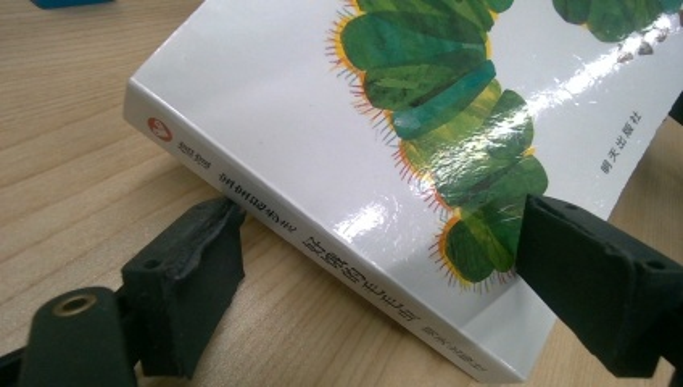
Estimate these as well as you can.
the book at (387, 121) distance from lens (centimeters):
9.0
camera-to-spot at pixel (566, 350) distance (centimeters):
13.4
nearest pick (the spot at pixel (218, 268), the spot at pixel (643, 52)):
spot at pixel (218, 268)
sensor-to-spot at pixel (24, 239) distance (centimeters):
8.6
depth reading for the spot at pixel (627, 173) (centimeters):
11.8
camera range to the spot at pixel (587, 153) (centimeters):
11.2
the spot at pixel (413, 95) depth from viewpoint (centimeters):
9.4
